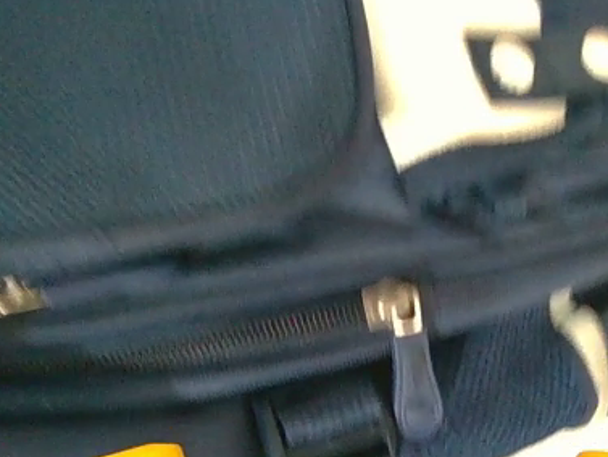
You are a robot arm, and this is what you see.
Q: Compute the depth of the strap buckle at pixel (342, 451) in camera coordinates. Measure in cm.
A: 15.9 centimeters
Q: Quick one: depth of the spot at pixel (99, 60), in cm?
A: 15.5 centimeters
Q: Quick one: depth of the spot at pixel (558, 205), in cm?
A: 17.3 centimeters
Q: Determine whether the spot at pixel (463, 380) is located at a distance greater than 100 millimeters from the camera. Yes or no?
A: Yes
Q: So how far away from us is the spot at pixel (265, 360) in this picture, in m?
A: 0.160 meters
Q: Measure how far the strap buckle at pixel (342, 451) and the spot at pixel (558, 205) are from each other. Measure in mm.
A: 90 millimeters
